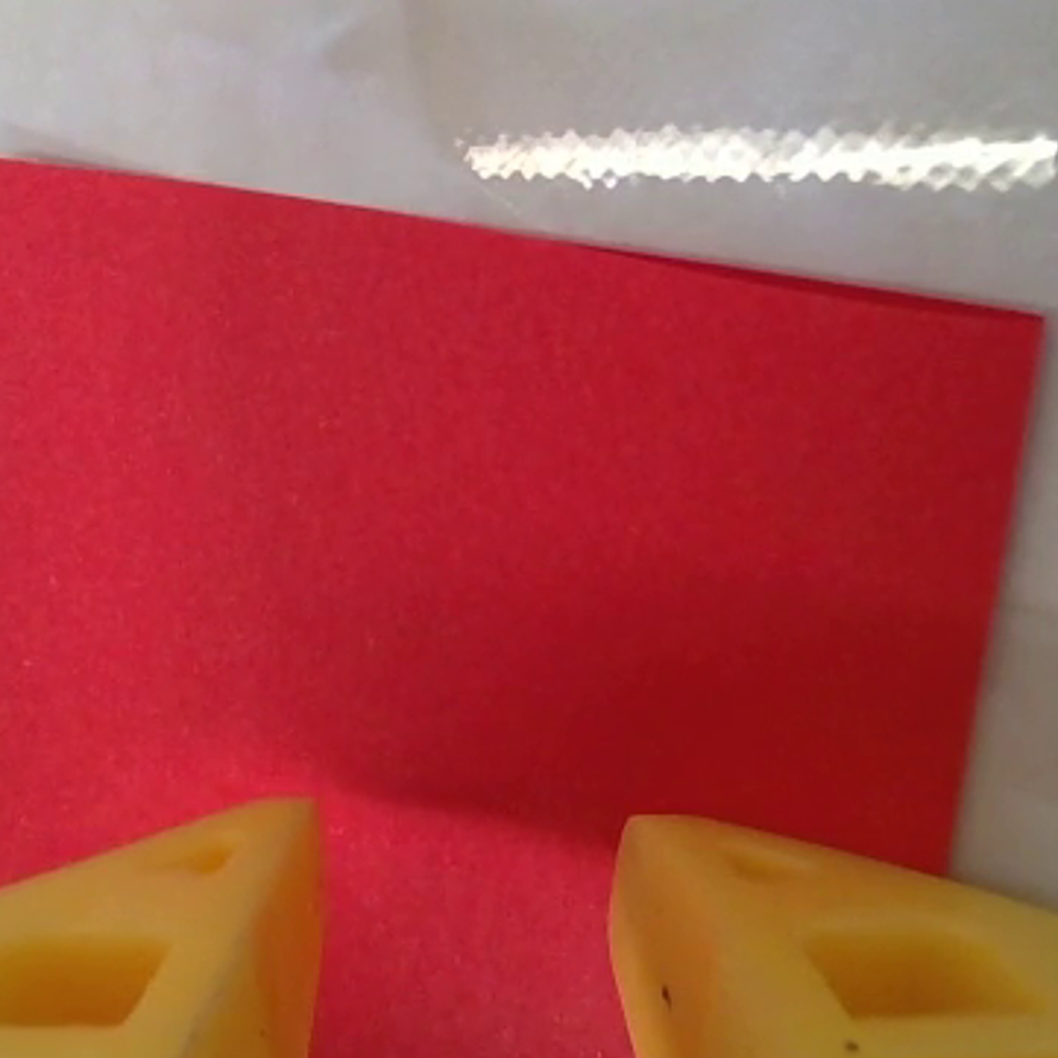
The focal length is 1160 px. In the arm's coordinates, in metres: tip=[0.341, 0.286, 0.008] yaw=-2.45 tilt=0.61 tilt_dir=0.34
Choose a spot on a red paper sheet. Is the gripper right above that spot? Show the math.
Red paper sheet: at (499, 543)
Where the gripper would land: (497, 847)
Gap right in the picture ≈ 0.000 m
Gap up in the picture ≈ 0.026 m
Picture right, in the arm's axes = (cos(yaw), sin(yaw)) = (cos(-2.45), sin(-2.45)) = (-0.770, -0.638)
Picture up, in the arm's axes = (-sin(yaw), cos(yaw)) = (0.638, -0.770)
Move = gap right · picture right + gap up · picture up = 0.000 · (-0.770, -0.638) + 0.026 · (0.638, -0.770) = (0.017, -0.020) m
Goal = tip + move = (0.341, 0.286) + (0.017, -0.020) = (0.358, 0.266) m
Distance to move = √(0.017² + (-0.020)²) = 0.026 m
Lined up (within 0.02 m)? 0.026 ≥ 0.02, so no
